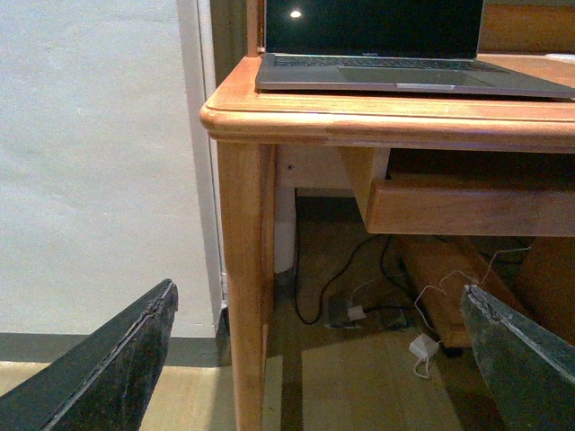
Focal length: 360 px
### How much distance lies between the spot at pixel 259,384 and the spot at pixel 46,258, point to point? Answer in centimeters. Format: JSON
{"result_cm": 52.8}

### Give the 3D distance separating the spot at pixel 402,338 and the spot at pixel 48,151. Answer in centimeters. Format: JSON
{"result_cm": 93.2}

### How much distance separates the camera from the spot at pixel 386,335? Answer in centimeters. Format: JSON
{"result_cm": 99.1}

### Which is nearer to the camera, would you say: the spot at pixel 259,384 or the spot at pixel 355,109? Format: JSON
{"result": "spot at pixel 355,109"}

